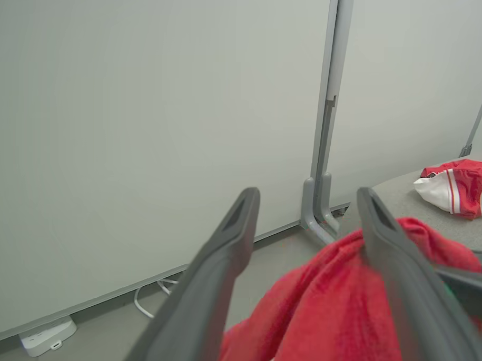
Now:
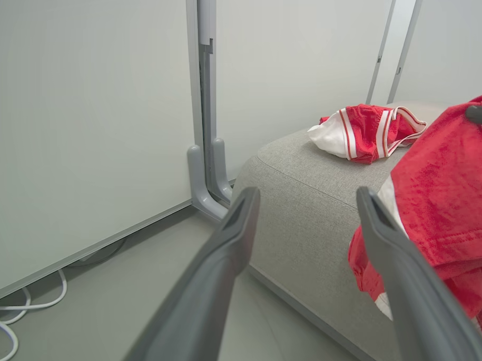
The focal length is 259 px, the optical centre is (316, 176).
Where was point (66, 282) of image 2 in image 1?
hidden
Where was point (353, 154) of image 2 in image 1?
[456, 210]
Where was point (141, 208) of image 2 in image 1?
[266, 223]
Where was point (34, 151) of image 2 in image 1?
[213, 177]
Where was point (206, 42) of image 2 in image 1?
[331, 98]
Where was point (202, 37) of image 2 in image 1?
[329, 95]
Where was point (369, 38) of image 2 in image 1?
[475, 81]
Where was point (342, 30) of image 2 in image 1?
[448, 77]
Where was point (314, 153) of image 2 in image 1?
[418, 202]
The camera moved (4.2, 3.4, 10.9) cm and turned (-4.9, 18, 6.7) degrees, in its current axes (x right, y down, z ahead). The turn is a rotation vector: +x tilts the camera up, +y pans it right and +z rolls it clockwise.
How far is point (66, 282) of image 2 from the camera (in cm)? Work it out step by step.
Same point in image 1: hidden, so can't triangulate
Depth by eye ≈ 54.2 cm
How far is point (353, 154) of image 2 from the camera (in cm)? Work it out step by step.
Same point in image 1: (456, 210)
Lens distortion: small
With the camera's turn undone = (456, 210) rotated by (4.9, -18, -6.7) degrees = (365, 175)
Shift in y = 175 - 154 = 21 px
Pixels from centre = 175 - 176 = -1 px
Depth = (focal length × move down - pixels from centre × move ahead) / shift = (259 × 3.4 - (-1) × 10.9) / 21 = (880.6 - (-10.9)) / 21 = 891.5 / 21 = 42.5 cm
